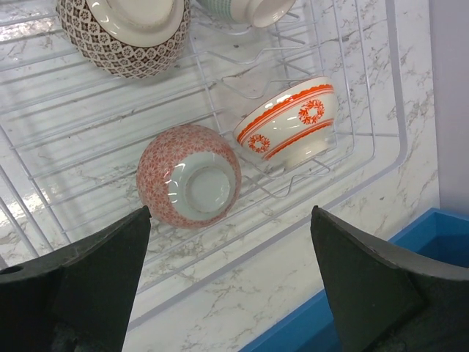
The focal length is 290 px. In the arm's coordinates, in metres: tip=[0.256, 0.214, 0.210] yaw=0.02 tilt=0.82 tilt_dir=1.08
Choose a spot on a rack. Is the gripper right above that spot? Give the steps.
Rack: at (78, 125)
Where the gripper would land: (164, 177)
Offset right in the picture ≈ -0.067 m
Offset up in the picture ≈ 0.048 m
Picture right, in the arm's axes = (cos(yaw), sin(yaw)) = (cos(0.02), sin(0.02)) = (1.000, 0.020)
Picture up, in the arm's axes = (-sin(yaw), cos(yaw)) = (-0.020, 1.000)
Move = offset right × picture right + offset up × picture up = -0.067 × (1.000, 0.020) + 0.048 × (-0.020, 1.000) = (-0.068, 0.047) m
New position = tip + move = (0.256, 0.214) + (-0.068, 0.047) = (0.188, 0.261) m
Length of the move = √((-0.068)² + 0.047²) = 0.083 m
Lined up (within 0.02 m)? 0.083 ≥ 0.02, so no
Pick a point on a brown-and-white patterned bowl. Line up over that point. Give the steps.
Brown-and-white patterned bowl: at (133, 39)
Where the gripper would land: (164, 177)
Offset right in the picture ≈ -0.024 m
Offset up in the picture ≈ 0.111 m
Picture right, in the arm's axes = (cos(yaw), sin(yaw)) = (cos(0.02), sin(0.02)) = (1.000, 0.020)
Picture up, in the arm's axes = (-sin(yaw), cos(yaw)) = (-0.020, 1.000)
Move = offset right × picture right + offset up × picture up = -0.024 × (1.000, 0.020) + 0.111 × (-0.020, 1.000) = (-0.026, 0.111) m
New position = tip + move = (0.256, 0.214) + (-0.026, 0.111) = (0.230, 0.325) m
Length of the move = √((-0.026)² + 0.111²) = 0.114 m
Already lined up (within 0.02 m)? 0.114 ≥ 0.02, so no
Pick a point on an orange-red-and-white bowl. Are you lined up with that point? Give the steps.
Orange-red-and-white bowl: at (287, 130)
Where the gripper would land: (164, 177)
Offset right in the picture ≈ 0.098 m
Offset up in the picture ≈ 0.042 m
Picture right, in the arm's axes = (cos(yaw), sin(yaw)) = (cos(0.02), sin(0.02)) = (1.000, 0.020)
Picture up, in the arm's axes = (-sin(yaw), cos(yaw)) = (-0.020, 1.000)
Move = offset right × picture right + offset up × picture up = 0.098 × (1.000, 0.020) + 0.042 × (-0.020, 1.000) = (0.097, 0.044) m
New position = tip + move = (0.256, 0.214) + (0.097, 0.044) = (0.353, 0.258) m
Length of the move = √(0.097² + 0.044²) = 0.107 m
Lined up (within 0.02 m)? 0.107 ≥ 0.02, so no
